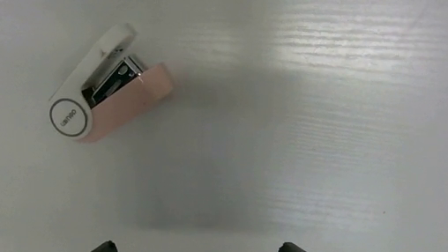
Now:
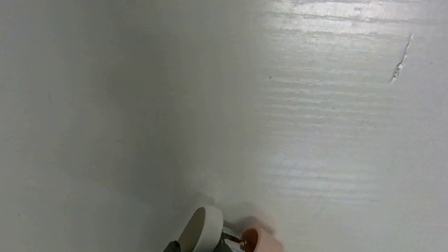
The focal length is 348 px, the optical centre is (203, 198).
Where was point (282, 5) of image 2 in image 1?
out of view
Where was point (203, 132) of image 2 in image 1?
out of view
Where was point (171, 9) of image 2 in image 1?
out of view
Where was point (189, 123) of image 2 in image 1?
out of view
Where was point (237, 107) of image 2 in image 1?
out of view
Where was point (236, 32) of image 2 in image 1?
out of view
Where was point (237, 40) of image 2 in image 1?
out of view
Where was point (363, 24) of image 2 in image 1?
out of view
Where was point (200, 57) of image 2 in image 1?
out of view
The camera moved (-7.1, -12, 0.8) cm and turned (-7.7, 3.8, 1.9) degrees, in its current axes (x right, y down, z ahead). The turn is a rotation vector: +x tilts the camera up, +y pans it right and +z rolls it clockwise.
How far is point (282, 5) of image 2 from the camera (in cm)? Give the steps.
In image 1: out of view, so can't triangulate
Estimated depth ≈ 11.4 cm
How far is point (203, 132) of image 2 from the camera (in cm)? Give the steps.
In image 1: out of view, so can't triangulate
Estimated depth ≈ 14.1 cm
